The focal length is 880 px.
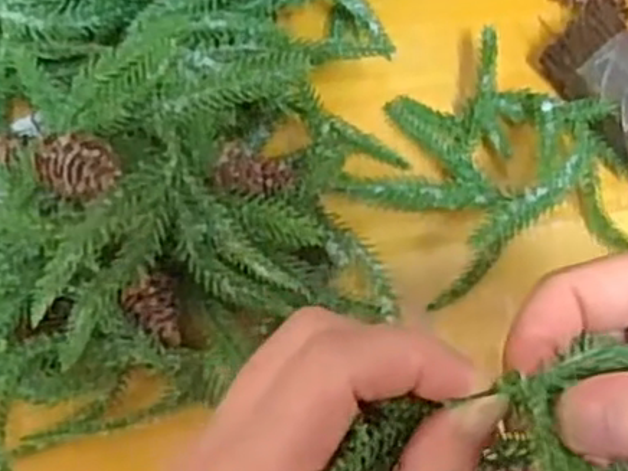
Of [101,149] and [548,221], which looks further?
[548,221]

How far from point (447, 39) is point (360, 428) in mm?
255

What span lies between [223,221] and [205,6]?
9.0cm

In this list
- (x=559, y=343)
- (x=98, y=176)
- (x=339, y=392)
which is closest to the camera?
(x=339, y=392)

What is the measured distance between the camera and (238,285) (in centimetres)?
33.2

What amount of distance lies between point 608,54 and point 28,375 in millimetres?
262

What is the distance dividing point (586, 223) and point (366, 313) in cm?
10.3

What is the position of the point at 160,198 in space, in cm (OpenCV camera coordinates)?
(-5.0, -1.2, 30.3)

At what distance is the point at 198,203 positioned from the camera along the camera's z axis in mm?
317

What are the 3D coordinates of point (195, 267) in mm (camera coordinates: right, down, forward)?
(-42, 12, 330)

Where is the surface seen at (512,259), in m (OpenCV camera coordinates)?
(0.084, 0.010, 0.366)

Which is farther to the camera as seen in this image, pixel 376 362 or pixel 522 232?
pixel 522 232

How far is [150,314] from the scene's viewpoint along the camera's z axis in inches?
13.47

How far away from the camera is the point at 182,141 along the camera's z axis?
320 mm

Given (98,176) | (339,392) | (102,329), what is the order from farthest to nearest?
(102,329)
(98,176)
(339,392)

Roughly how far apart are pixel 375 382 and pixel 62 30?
228 mm

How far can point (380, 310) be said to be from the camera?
0.350 m

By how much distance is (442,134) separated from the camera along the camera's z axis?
382 mm

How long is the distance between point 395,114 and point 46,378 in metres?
0.179

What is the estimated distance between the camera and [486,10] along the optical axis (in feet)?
1.310

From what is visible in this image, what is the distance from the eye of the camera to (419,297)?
0.367 meters

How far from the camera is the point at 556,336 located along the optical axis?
0.213 metres
